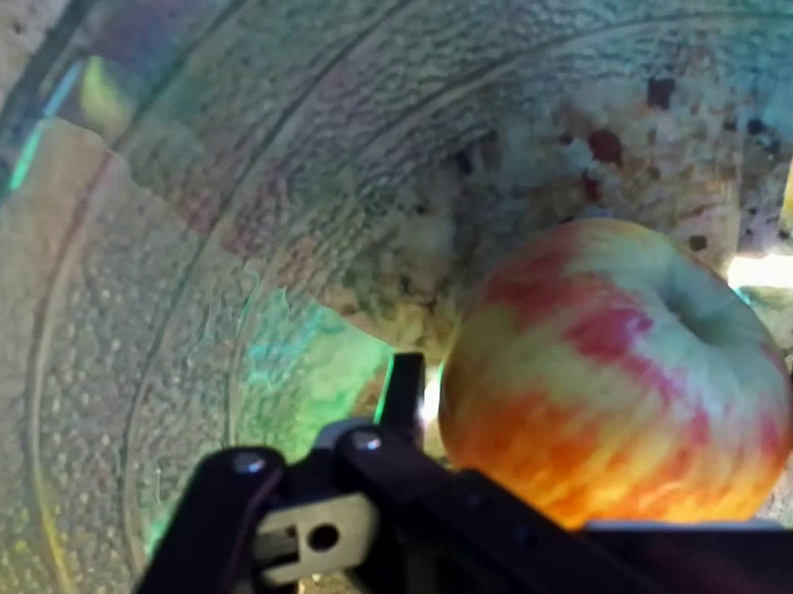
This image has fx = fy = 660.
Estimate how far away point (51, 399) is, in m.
0.131
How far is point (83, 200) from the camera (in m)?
0.116
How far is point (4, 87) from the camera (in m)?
0.199
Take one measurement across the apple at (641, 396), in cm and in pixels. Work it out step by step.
Actual size ≈ 7.4 cm
Edge pixels: (471, 301), (780, 474)
Apparent size = √((780 - 471)² + (474 - 301)²) = 354 px
